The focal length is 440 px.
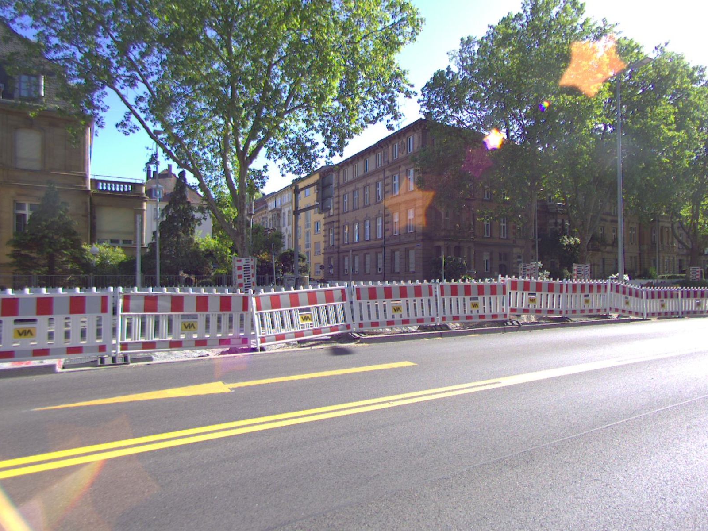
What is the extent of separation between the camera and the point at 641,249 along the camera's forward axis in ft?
201

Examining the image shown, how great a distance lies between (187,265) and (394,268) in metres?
23.2

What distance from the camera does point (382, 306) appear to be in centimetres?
2500

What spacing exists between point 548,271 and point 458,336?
4101 cm

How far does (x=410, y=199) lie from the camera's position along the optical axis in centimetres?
4010

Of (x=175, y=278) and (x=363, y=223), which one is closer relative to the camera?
(x=175, y=278)

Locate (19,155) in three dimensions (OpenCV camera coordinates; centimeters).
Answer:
(-1921, -605, 2454)

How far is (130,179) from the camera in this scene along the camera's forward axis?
91.9 feet

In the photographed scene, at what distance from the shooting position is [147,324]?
609 inches

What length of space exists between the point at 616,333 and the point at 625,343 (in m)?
1.45

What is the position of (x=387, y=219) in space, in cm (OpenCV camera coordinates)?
(336, -442, 4351)

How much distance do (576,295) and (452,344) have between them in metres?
6.21

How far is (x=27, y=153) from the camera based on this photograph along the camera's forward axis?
2476 cm

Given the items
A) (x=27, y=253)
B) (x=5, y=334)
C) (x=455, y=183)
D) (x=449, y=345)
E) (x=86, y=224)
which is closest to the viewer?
(x=449, y=345)

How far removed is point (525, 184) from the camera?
3494 centimetres

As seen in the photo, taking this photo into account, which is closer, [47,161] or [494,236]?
[47,161]

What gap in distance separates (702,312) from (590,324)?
24.0 feet

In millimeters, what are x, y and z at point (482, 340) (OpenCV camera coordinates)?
(2531, 1432, 8642)

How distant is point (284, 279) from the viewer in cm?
2279

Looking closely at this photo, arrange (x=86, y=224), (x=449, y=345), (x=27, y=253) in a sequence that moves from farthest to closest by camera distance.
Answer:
(x=86, y=224) → (x=27, y=253) → (x=449, y=345)

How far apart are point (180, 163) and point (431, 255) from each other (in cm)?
2328

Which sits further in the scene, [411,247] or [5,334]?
[411,247]

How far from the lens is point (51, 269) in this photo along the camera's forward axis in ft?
67.8
